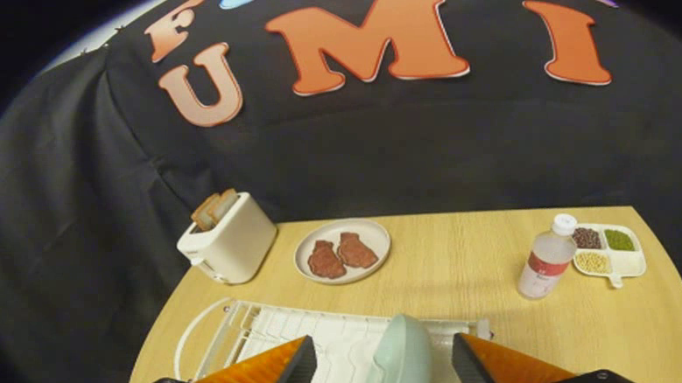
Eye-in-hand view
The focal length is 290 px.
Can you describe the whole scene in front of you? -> A light wooden table stands before a black cloth backdrop decorated with large orange letters. On it are a white toaster with bread, a plate holding two brown pieces that look like meat, a clear bottle with a white cap, and a white divided dish of small colored items. A white rack-like object and a pale green object are near the orange and black gripper fingers at the bottom.
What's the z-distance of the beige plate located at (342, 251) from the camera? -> Close to 53.4 centimeters.
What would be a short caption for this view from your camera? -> Tabletop with toaster, plate and bottle
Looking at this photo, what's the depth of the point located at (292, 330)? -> Looks like 41.2 centimeters.
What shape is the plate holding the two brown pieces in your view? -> Round
